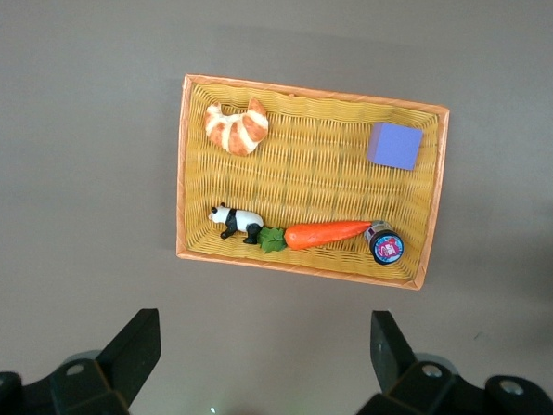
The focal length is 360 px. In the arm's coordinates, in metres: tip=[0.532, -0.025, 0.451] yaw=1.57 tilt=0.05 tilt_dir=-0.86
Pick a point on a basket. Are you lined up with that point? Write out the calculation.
Basket: pixel (310, 173)
Spot straight below the gripper: (292, 200)
Error right in the picture ≈ 0.031 m
Error up in the picture ≈ 0.046 m
Picture right, in the arm's axes = (cos(yaw), sin(yaw)) = (cos(1.57), sin(1.57)) = (0.001, 1.000)
Picture up, in the arm's axes = (-sin(yaw), cos(yaw)) = (-1.000, 0.001)
Move = error right × picture right + error up × picture up = 0.031 × (0.001, 1.000) + 0.046 × (-1.000, 0.001) = (-0.046, 0.031) m
Goal = tip + move = (0.532, -0.025) + (-0.046, 0.031) = (0.486, 0.006) m
Length of the move = √((-0.046)² + 0.031²) = 0.055 m
Lined up (within 0.02 m)? 0.055 ≥ 0.02, so no
